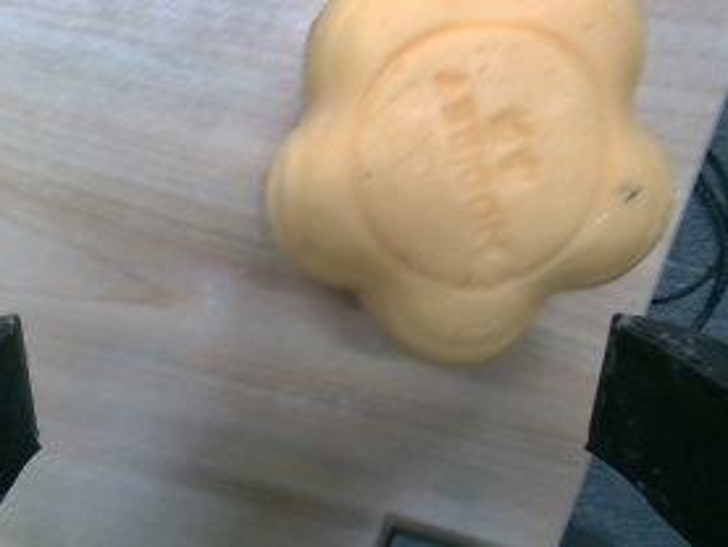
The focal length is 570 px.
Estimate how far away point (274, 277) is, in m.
0.12
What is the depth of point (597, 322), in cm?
12.0
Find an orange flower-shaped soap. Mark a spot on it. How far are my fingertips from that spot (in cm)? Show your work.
Where the fingertips would meet: at (325, 348), depth ≈ 11.2 cm
Orange flower-shaped soap: at (469, 190), depth ≈ 8.3 cm
Forward = object depth − fingertip depth = 8.3 − 11.2 = -2.9 cm
Right of the fingertips ≈ 1.9 cm
Down from the fingertips ≈ -2.5 cm
Straight-line distance = √(forward² + right² + down²) = √((-2.9)² + 1.9² + (-2.5)²) = 4.3 cm
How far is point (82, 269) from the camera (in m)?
0.12
